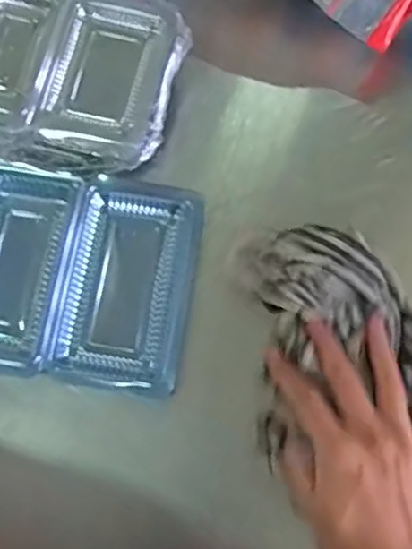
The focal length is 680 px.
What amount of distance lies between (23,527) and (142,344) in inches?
14.92

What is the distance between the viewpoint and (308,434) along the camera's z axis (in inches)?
17.73

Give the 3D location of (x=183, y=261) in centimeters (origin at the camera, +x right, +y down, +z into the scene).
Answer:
(-1.7, -1.0, 50.2)

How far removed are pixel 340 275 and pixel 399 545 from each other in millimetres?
171

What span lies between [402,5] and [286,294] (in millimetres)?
243

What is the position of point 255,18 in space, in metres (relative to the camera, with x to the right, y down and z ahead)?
(0.048, -0.247, 0.637)

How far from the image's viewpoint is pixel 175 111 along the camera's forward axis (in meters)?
0.594

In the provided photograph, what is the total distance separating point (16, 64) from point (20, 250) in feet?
0.482

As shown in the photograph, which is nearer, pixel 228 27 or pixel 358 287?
pixel 358 287

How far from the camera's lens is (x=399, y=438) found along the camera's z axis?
0.445 metres

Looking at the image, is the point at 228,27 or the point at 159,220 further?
the point at 228,27

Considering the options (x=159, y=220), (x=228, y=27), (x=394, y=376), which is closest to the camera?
(x=394, y=376)

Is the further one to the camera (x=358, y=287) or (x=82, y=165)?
(x=82, y=165)

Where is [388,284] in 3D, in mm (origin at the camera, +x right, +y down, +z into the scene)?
(129, 6, 484)

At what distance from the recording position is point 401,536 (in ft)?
1.369

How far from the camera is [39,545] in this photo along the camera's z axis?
0.777 m

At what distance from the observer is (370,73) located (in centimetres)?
59.5

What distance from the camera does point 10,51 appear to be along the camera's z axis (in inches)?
20.88

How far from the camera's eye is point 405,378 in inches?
18.65

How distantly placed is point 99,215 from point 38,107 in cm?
9.5

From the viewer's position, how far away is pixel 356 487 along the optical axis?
0.428 meters

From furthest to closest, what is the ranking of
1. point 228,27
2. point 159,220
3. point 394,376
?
point 228,27 > point 159,220 > point 394,376

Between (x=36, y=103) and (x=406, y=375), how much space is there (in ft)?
1.095
